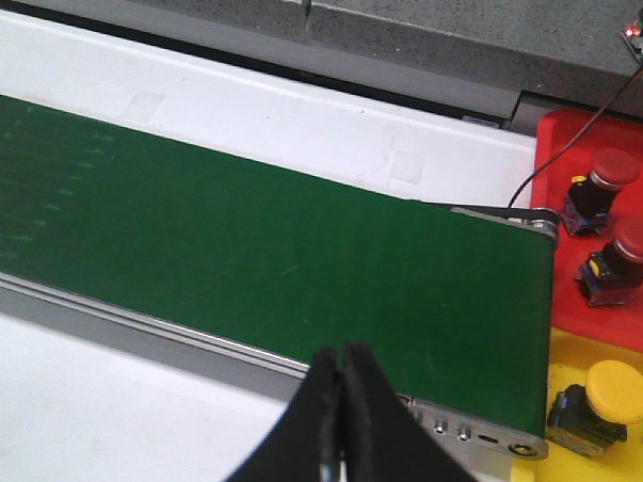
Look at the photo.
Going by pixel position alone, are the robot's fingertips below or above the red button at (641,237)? Below
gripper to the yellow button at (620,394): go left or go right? Right
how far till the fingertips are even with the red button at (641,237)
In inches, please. 9.9 inches
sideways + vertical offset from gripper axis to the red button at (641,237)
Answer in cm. Right: 20.8 centimetres and down: 5.5 centimetres
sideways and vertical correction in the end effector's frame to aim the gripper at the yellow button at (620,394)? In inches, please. Right: 6.2 inches and down: 4.6 inches
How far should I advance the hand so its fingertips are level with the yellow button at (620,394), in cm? 15.7 centimetres
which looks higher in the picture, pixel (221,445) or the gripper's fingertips The gripper's fingertips
